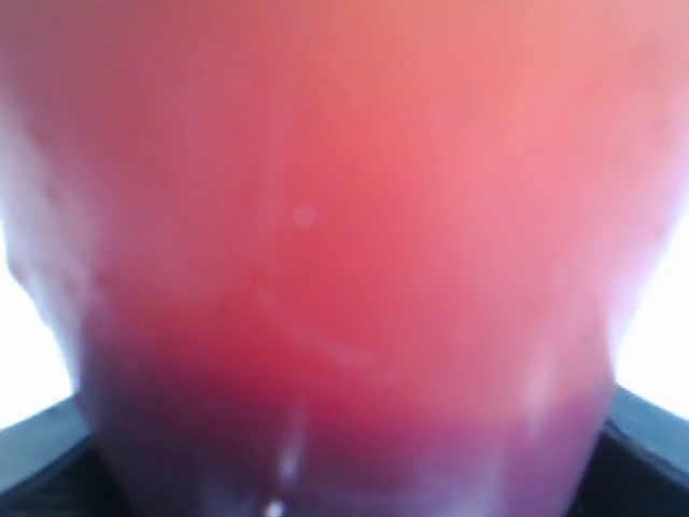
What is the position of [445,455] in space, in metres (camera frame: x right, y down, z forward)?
(0.012, 0.026, 0.064)

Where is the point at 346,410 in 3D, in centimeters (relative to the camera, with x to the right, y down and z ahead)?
(0.0, 2.0, 6.2)

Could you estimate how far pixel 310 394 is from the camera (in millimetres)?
62

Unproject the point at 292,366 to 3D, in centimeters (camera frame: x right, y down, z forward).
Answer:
(-0.6, 1.5, 6.1)

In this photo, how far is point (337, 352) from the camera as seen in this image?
0.198 feet

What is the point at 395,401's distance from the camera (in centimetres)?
6.3

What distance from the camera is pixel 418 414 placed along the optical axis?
64mm

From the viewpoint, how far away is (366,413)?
6.3cm

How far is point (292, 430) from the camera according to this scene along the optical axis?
0.063 meters

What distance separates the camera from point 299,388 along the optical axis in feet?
0.201

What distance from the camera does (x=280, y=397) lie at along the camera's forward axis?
6.2 cm

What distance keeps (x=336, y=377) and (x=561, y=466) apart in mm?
38

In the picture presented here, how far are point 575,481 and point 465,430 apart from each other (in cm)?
2.3

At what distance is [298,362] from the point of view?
6.0 cm
